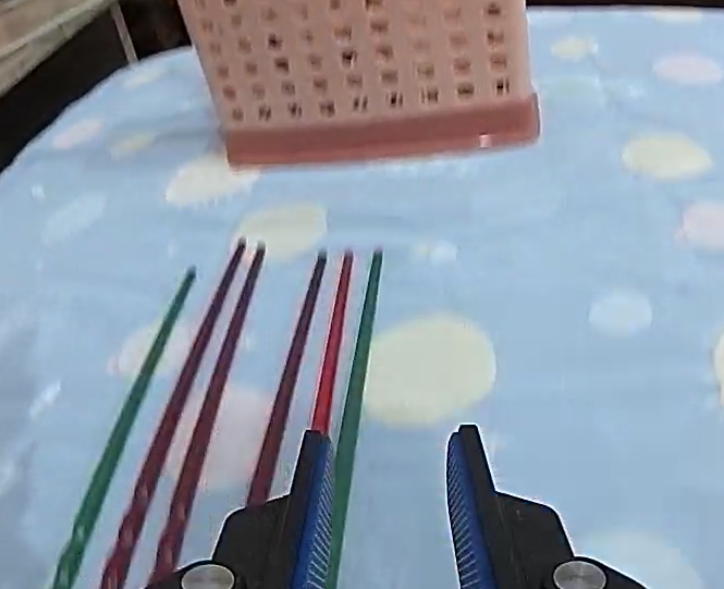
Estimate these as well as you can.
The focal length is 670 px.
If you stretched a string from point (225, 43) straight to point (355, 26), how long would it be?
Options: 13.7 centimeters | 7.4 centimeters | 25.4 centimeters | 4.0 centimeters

7.4 centimeters

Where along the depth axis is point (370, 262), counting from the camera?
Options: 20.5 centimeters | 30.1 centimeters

30.1 centimeters

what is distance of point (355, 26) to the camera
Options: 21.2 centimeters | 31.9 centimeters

31.9 centimeters

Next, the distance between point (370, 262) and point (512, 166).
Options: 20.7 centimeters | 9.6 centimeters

9.6 centimeters

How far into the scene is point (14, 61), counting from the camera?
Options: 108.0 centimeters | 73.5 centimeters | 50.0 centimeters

50.0 centimeters

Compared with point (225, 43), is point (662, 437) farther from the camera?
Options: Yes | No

No

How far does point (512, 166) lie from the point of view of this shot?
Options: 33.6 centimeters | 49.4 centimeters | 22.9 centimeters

33.6 centimeters

